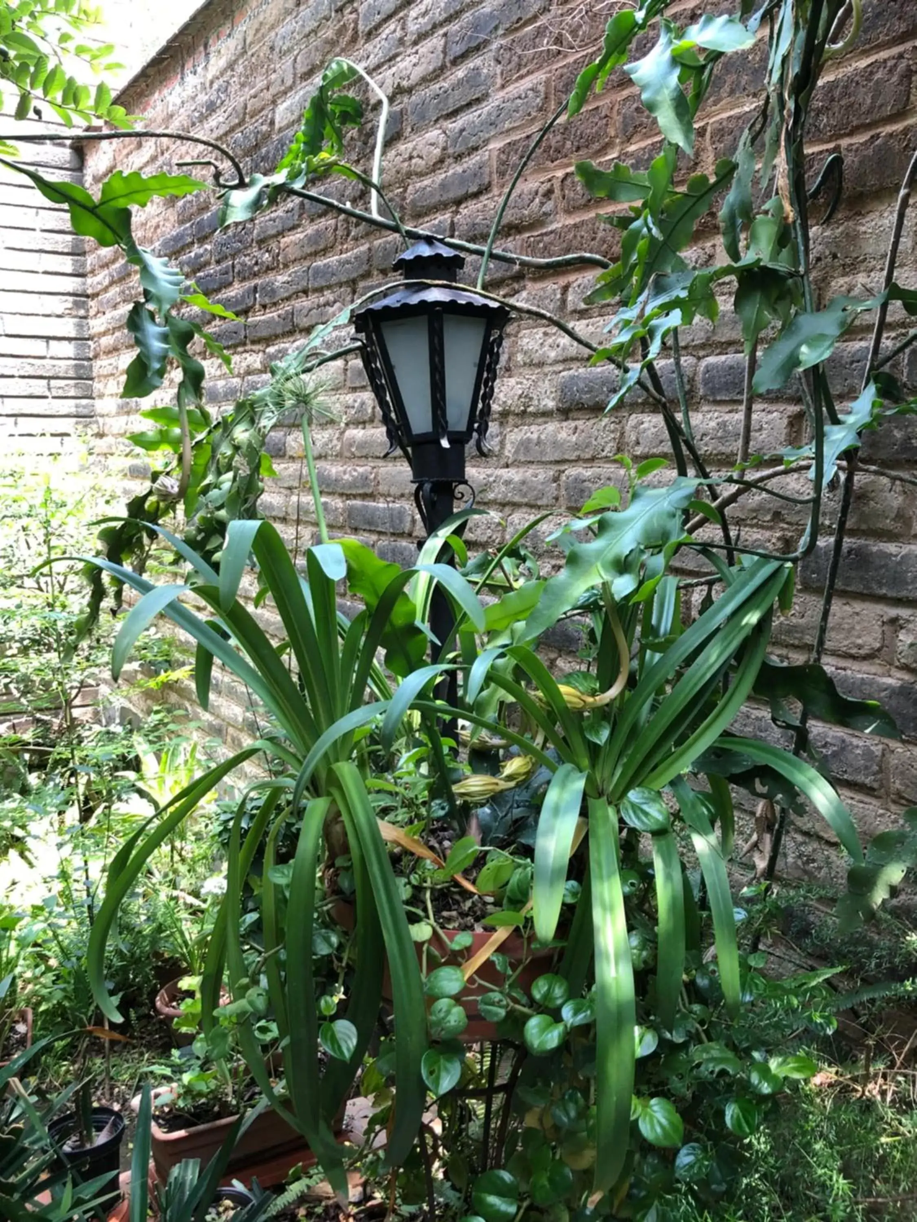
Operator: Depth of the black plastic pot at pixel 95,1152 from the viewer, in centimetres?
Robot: The black plastic pot at pixel 95,1152 sits about 204.6 centimetres away.
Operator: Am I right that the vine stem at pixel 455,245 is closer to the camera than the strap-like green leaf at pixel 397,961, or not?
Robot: no
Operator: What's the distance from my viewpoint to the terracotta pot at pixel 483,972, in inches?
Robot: 61.9 inches, roughly.
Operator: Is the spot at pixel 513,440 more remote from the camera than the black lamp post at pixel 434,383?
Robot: yes
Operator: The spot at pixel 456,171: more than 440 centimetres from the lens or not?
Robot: no
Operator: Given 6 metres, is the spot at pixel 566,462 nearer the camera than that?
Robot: yes
